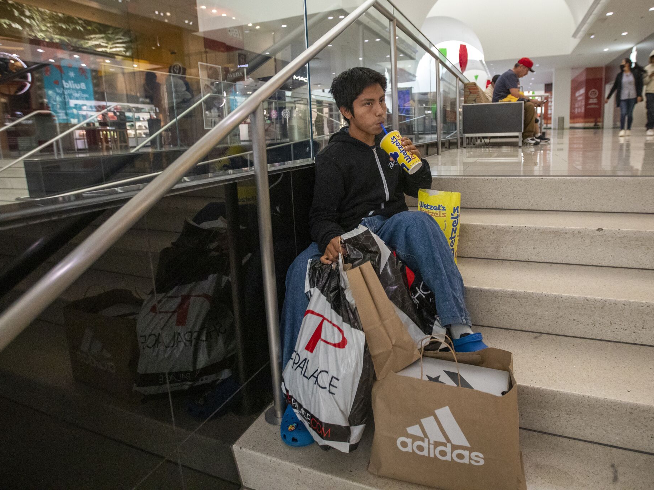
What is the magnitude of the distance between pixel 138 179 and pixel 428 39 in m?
3.81

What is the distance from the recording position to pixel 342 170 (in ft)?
5.74

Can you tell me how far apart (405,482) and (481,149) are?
563 cm

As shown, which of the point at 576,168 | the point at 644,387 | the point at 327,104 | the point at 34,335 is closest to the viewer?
the point at 34,335

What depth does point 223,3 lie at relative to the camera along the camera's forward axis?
2.55 meters

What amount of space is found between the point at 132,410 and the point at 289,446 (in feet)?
1.68

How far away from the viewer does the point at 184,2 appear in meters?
2.53

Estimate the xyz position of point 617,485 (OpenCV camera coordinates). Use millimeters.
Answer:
(770, 638, 1189)

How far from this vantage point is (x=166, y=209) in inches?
45.6

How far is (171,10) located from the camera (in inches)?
96.5

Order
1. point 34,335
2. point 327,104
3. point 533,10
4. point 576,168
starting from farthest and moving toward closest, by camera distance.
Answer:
point 533,10
point 576,168
point 327,104
point 34,335

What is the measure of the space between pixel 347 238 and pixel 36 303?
91 centimetres

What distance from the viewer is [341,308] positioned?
1291mm

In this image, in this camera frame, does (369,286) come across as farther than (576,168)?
No

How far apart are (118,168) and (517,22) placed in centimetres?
1779

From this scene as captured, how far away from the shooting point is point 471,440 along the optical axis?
1.09 meters

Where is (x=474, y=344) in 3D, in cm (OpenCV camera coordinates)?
(48, 32, 146)

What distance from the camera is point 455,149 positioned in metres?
6.30

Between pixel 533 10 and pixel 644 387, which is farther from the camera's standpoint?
pixel 533 10

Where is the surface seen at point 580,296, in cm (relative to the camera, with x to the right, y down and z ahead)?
(88, 18, 156)

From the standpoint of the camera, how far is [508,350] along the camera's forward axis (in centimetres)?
152

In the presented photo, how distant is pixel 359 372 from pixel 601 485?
2.31 ft
